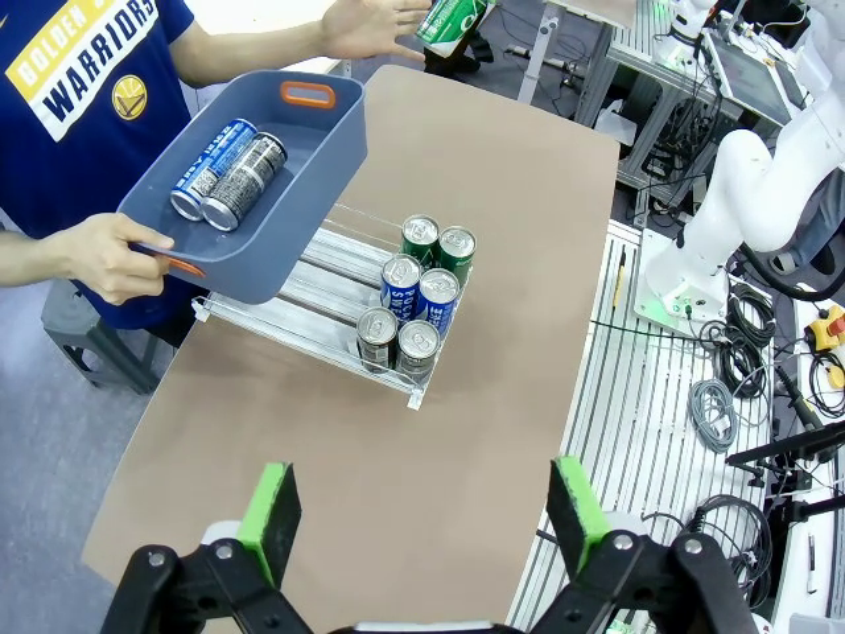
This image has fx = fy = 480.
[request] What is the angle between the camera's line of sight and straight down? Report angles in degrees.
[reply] 27°
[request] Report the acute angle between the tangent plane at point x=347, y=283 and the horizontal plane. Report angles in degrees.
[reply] 4°
